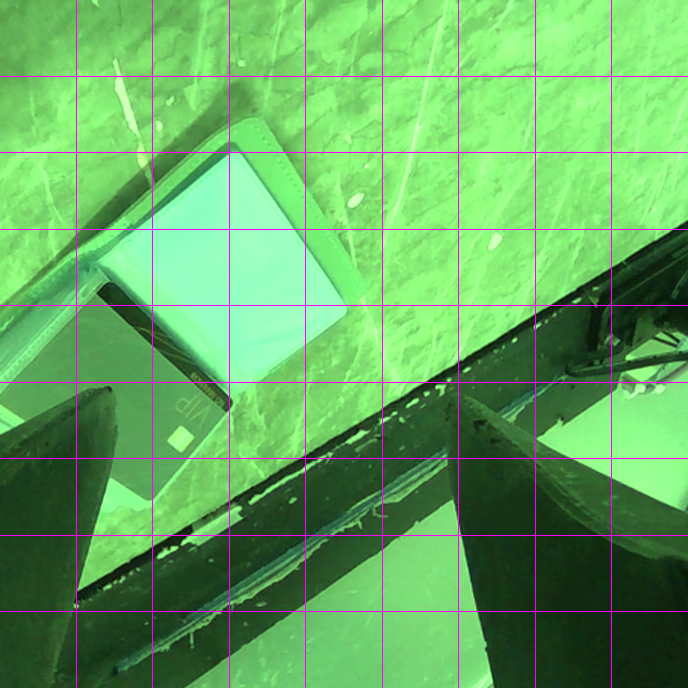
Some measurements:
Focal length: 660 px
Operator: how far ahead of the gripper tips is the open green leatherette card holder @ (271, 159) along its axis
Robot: 11.3 cm
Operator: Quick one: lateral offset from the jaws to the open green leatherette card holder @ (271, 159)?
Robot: 0.7 cm to the left
